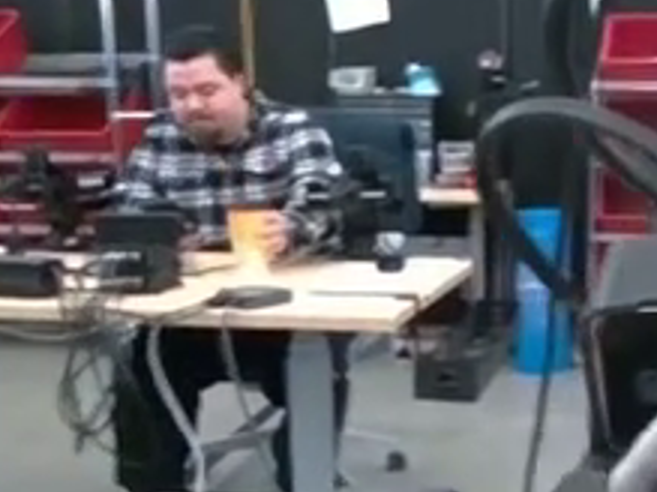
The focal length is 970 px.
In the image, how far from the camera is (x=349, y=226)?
2447 mm

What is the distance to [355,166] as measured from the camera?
271.1cm

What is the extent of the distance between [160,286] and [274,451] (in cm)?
52.7

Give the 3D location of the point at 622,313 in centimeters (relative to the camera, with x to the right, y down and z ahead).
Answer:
(6.3, 1.4, 20.2)

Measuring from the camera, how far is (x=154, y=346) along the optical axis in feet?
6.958

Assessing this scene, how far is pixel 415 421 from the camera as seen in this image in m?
3.324

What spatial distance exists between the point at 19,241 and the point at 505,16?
8.394ft

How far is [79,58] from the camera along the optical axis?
463.9 centimetres

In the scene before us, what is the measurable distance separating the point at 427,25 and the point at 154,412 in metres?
2.586

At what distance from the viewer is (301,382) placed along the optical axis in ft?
7.282

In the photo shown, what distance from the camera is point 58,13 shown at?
4806 mm

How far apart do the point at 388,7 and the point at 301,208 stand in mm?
2254

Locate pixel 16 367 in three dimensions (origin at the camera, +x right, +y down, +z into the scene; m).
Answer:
(-1.276, 0.526, 4.428)

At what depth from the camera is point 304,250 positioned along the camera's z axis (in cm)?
233.0
